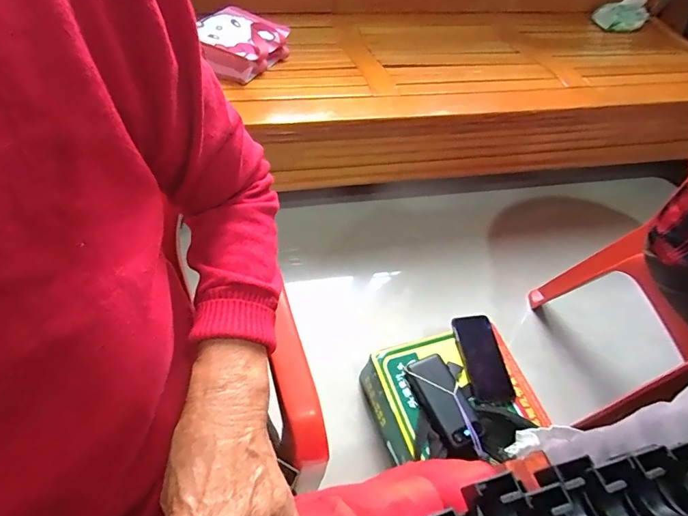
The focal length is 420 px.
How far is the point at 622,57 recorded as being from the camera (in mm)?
1301

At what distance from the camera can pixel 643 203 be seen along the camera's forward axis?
4.817 ft

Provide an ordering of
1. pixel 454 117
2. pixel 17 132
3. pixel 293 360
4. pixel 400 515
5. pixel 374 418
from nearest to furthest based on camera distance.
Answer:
pixel 17 132, pixel 400 515, pixel 293 360, pixel 374 418, pixel 454 117

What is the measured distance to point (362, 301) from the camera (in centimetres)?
120.4

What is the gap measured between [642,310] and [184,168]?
3.458 feet

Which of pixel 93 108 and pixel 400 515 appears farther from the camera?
pixel 400 515

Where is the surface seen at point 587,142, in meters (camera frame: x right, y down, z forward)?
(0.654, -0.316, 1.186)

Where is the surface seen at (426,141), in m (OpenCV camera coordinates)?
(0.198, -0.285, 1.033)

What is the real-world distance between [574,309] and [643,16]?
3.844 feet

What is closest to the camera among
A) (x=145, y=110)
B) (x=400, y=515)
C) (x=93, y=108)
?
(x=93, y=108)

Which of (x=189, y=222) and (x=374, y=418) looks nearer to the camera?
(x=189, y=222)

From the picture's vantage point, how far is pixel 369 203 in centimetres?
121.1

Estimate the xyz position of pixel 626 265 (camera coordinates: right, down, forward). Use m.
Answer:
(0.518, 0.011, 0.830)

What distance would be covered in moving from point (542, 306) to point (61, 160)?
1.12 m

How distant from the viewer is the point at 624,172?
1353 mm

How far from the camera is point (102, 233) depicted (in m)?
0.19

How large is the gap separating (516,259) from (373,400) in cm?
59.6

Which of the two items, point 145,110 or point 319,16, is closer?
point 145,110

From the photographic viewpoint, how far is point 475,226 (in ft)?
4.08

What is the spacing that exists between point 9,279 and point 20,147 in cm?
5.1

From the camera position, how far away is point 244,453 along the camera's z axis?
0.26 m

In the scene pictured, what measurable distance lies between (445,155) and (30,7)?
102.5 centimetres

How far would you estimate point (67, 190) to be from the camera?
16.8 centimetres
